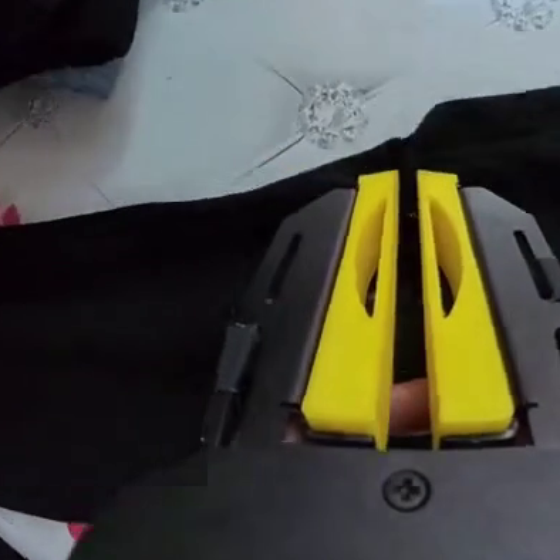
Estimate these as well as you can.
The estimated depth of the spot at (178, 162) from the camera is 20 centimeters.
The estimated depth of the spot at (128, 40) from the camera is 17 centimeters.
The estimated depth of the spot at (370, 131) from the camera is 17 centimeters.
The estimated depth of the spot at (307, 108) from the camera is 18 centimeters.
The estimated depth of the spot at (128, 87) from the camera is 20 centimeters.
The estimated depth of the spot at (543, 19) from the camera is 14 centimeters.
